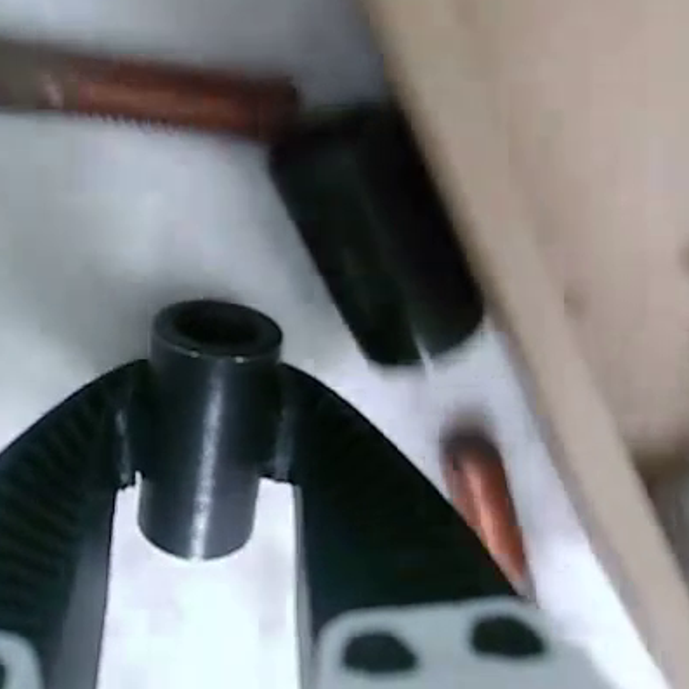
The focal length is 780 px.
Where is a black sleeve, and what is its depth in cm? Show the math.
Pixel: (200, 495)
Edge pixels: (206, 301), (206, 559)
Apparent span = 559 - 301 = 258 px
Physical span ≈ 4.1 cm
Depth = focal length · physical span / apparent span = 780 · 4.1 / 258 = 12.4 cm
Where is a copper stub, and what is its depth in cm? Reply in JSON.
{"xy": [483, 495], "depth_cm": 14.4}
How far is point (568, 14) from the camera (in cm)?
11.5
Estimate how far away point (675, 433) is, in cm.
14.4
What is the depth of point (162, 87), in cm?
11.1
